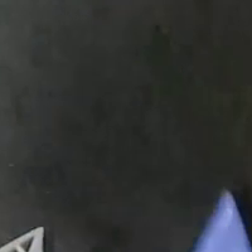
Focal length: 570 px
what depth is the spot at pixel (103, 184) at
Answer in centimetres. 12.4 centimetres
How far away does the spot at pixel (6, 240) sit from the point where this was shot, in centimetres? 12.7 centimetres
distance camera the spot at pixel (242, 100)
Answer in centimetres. 11.9 centimetres
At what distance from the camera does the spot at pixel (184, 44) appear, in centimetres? 11.8 centimetres
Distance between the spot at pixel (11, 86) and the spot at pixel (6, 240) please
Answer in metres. 0.035 metres
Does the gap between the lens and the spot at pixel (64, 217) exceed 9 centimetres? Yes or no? yes
